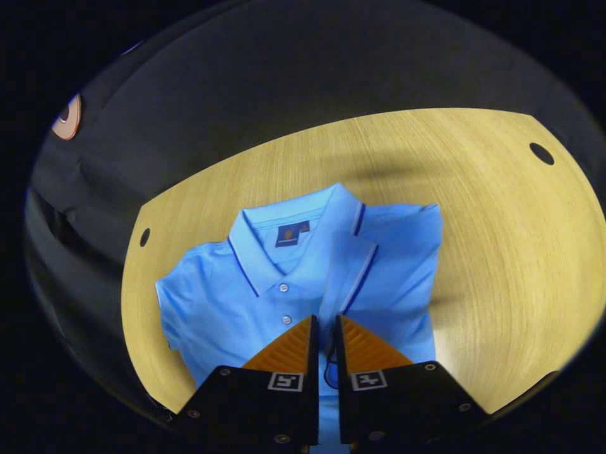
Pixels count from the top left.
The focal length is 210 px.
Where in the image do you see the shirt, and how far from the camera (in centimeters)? (243, 296), 21.2 cm
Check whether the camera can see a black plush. no
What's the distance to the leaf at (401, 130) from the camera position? not in frame
